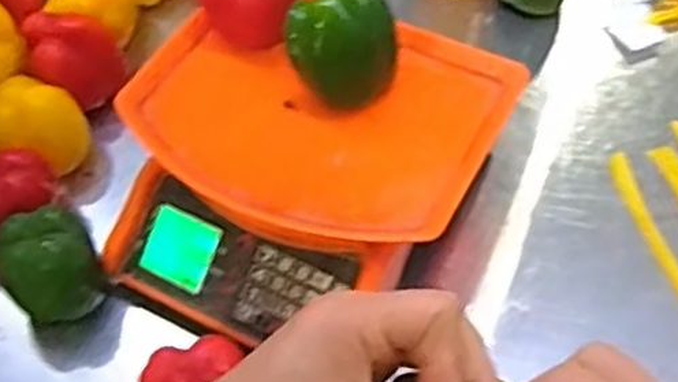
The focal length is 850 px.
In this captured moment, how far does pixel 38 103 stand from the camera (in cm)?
77.2

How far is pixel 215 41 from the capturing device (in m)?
0.747

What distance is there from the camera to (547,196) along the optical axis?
2.521 feet

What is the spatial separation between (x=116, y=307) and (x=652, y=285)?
1.511ft

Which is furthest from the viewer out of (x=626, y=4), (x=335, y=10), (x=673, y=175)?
(x=626, y=4)

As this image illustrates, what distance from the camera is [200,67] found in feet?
2.327

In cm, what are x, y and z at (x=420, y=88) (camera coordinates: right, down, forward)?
(6.7, -8.5, 70.1)

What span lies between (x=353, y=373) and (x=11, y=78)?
22.93 inches

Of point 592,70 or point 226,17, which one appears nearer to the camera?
point 226,17

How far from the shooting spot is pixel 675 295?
2.272 ft

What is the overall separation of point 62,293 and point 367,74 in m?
0.300

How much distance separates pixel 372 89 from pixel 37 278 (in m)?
0.302

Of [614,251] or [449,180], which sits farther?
[614,251]

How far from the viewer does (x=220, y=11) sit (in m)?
0.682

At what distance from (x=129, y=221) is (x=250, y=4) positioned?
0.204m

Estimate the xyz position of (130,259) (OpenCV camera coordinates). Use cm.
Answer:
(-17.4, 5.7, 71.9)

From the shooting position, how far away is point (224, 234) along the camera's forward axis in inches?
27.07

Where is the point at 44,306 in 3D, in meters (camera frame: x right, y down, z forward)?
(-0.234, 0.091, 0.689)

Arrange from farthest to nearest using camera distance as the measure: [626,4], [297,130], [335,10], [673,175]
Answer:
[626,4]
[673,175]
[297,130]
[335,10]

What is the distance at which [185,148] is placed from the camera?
0.685 m

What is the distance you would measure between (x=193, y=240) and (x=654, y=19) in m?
0.529

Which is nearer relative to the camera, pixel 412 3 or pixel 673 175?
pixel 673 175

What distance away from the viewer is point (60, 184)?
2.628ft
